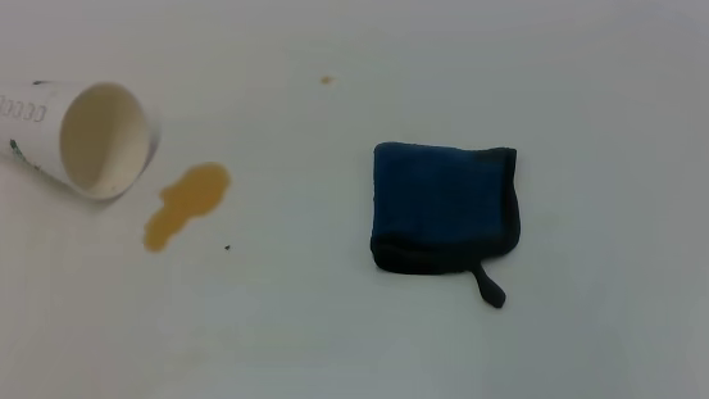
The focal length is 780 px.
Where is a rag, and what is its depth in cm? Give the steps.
Pixel: (442, 209)
Opposite edges: (373, 221), (519, 228)
Size in pixels = sqrt((519 - 373)^2 + (228 - 221)^2) = 146 px
Physical size ≈ 10.9 cm
Depth = focal length * physical size / size in pixels = 780 * 10.9 / 146 = 58.2 cm
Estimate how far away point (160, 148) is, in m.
0.65
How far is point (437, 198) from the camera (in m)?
0.59
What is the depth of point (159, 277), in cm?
58.3
